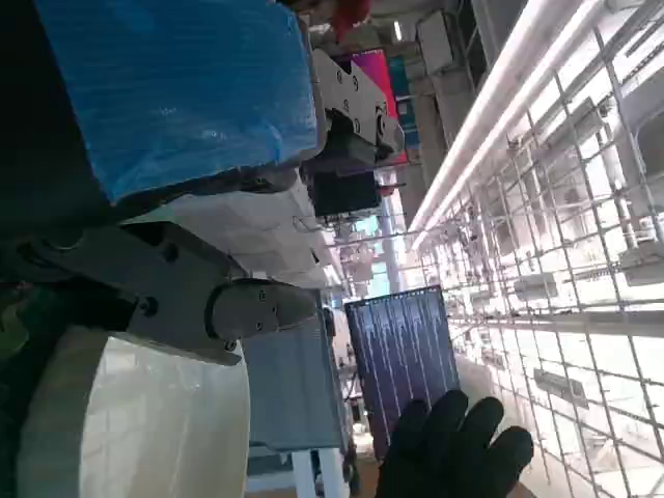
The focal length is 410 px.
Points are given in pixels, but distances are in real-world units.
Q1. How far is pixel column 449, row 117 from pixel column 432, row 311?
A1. 11.8 ft.

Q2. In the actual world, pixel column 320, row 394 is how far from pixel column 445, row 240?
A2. 14.8 ft.

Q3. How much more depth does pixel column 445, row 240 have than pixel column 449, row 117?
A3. 2.8 ft.

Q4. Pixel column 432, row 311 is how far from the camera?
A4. 4.8 ft.

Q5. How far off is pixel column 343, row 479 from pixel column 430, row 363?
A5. 1.6 ft.

